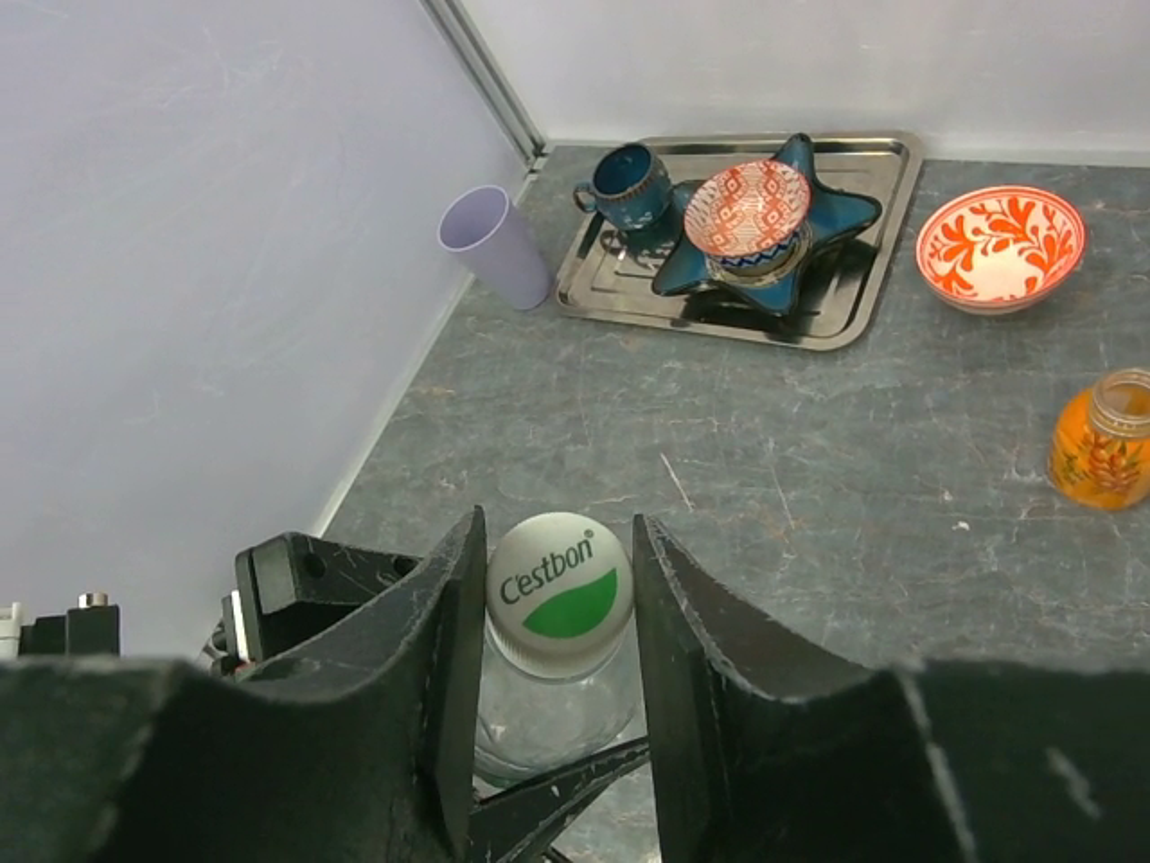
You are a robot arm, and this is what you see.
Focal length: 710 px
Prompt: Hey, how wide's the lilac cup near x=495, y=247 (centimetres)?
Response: 7.6 cm.

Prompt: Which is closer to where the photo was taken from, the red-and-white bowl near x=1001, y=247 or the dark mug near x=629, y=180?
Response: The red-and-white bowl.

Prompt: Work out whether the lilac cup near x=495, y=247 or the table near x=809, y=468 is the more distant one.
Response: The lilac cup.

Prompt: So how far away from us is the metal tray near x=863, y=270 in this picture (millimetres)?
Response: 649 mm.

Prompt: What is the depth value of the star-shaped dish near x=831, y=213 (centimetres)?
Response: 65.9 cm.

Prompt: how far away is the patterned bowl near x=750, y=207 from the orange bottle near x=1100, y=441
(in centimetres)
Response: 38.6 cm.

